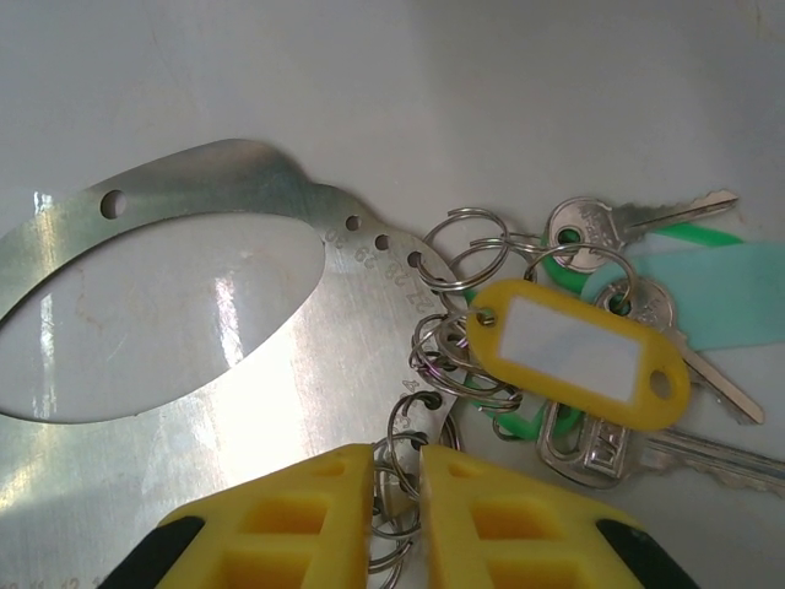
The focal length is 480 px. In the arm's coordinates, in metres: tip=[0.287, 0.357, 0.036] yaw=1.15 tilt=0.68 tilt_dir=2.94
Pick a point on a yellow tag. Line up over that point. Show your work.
Yellow tag: at (577, 350)
Going straight down, the gripper lands at: (409, 454)
Gap right in the image: about 0.035 m
Gap up in the image: about 0.024 m
Image right, in the arm's axes = (cos(yaw), sin(yaw)) = (cos(1.15), sin(1.15)) = (0.408, 0.913)
Image up, in the arm's axes = (-sin(yaw), cos(yaw)) = (-0.913, 0.408)
Move = gap right * image right + gap up * image up = 0.035 * (0.408, 0.913) + 0.024 * (-0.913, 0.408) = (-0.008, 0.042) m
New position = tip + move = (0.287, 0.357) + (-0.008, 0.042) = (0.279, 0.399) m
Length of the move = sqrt((-0.008)^2 + 0.042^2) = 0.043 m
Lined up to begin with (within 0.02 m)? 0.043 >= 0.02, so no
